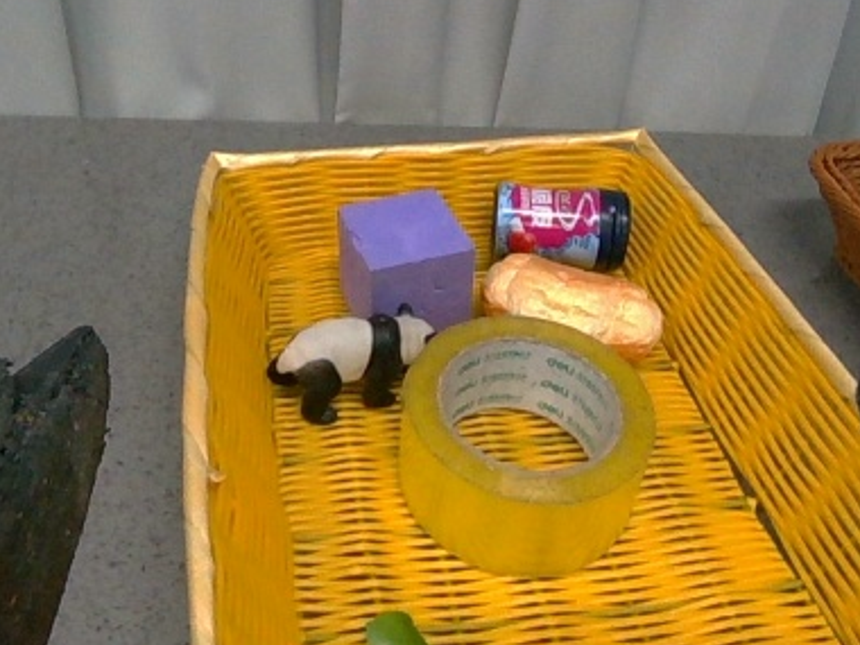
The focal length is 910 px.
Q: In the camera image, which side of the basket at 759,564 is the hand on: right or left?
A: left
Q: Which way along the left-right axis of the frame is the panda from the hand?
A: left
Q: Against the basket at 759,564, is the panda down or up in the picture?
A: up
